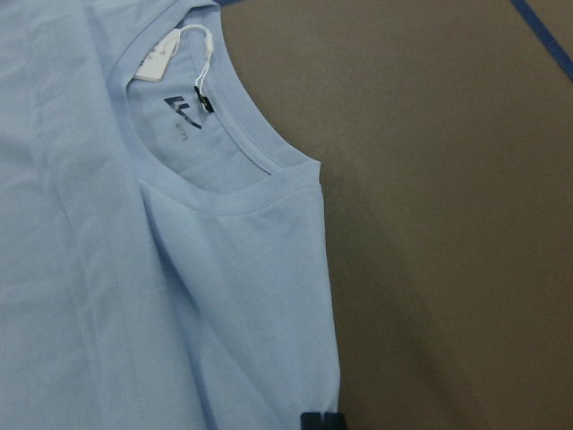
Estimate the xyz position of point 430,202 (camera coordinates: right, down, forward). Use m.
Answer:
(0.082, -0.007, 0.239)

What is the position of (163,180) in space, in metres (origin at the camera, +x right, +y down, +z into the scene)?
(-0.076, -0.020, 0.252)

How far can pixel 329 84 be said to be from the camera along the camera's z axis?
0.908 ft

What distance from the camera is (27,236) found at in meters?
0.246

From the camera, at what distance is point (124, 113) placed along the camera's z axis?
0.277 metres

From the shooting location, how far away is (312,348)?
0.175m

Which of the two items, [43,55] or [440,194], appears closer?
[440,194]

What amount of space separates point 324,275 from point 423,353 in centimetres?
6.7

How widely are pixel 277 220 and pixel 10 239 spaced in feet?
0.528

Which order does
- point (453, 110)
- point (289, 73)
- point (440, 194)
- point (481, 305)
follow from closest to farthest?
point (481, 305), point (440, 194), point (453, 110), point (289, 73)

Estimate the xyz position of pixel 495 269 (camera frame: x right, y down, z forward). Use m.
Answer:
(0.111, 0.030, 0.220)

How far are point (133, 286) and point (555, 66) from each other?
295mm

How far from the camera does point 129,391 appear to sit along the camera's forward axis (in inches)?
7.99

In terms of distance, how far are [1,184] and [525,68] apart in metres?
0.346

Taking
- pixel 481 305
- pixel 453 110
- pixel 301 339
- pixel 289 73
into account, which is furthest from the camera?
pixel 289 73

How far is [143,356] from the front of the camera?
0.207 metres

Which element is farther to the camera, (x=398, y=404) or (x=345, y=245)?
(x=345, y=245)

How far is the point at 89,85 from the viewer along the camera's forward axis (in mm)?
284

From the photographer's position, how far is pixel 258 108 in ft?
0.892

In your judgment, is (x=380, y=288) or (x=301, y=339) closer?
(x=301, y=339)

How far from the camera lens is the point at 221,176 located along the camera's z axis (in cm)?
25.3

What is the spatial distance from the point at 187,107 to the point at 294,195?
0.104 m

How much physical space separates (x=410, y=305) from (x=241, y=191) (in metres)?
0.113
